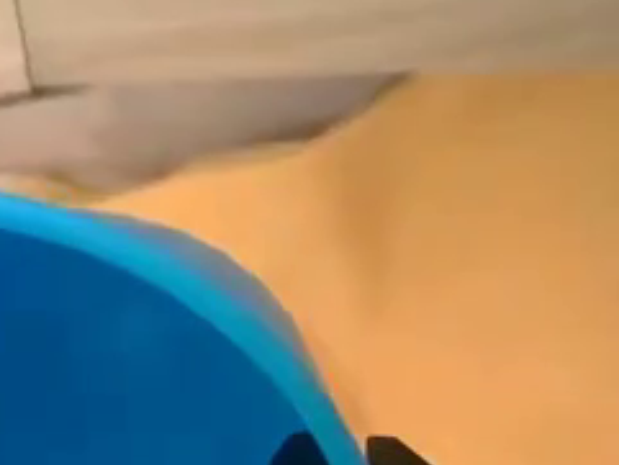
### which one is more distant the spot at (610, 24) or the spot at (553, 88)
spot at (553, 88)

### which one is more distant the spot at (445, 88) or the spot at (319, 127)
spot at (319, 127)

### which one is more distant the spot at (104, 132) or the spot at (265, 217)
spot at (104, 132)

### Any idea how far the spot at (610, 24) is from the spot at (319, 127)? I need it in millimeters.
113

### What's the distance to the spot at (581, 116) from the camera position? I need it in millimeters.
260

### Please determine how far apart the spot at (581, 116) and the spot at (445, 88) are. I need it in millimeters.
42

